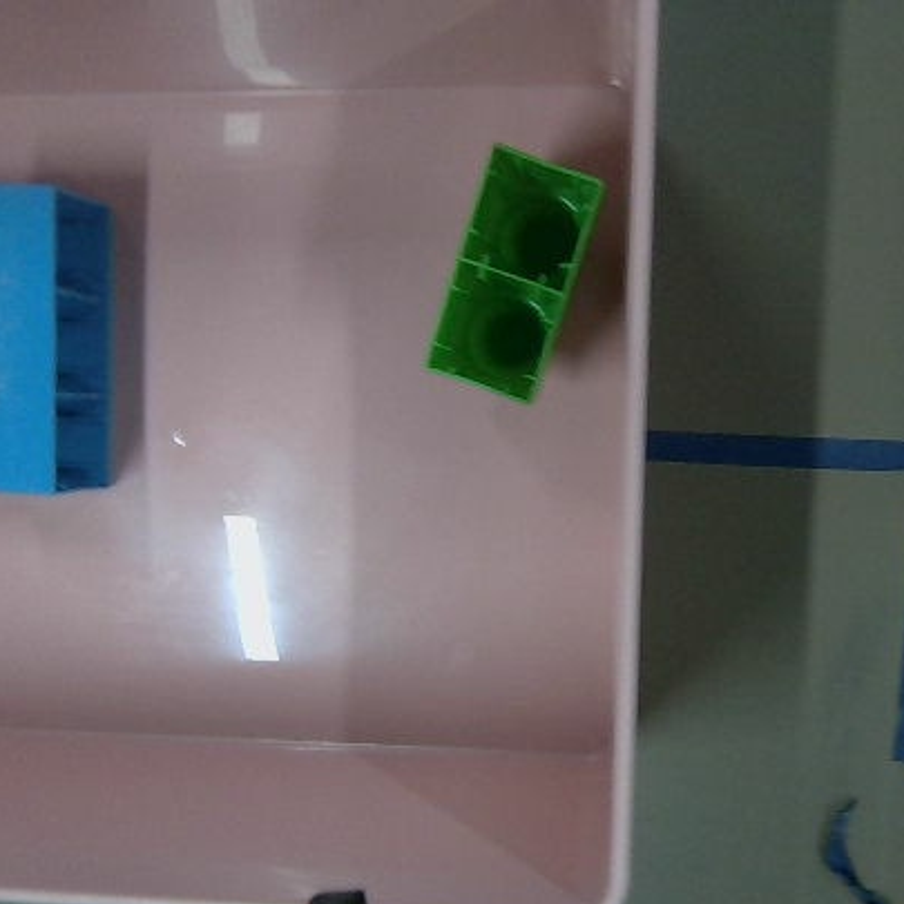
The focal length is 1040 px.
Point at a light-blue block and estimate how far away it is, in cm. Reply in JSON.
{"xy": [14, 340], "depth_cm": 31.8}
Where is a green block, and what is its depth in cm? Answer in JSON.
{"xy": [536, 210], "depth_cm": 31.2}
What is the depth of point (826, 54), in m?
0.322
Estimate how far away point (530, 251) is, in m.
0.318
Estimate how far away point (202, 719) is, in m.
0.367
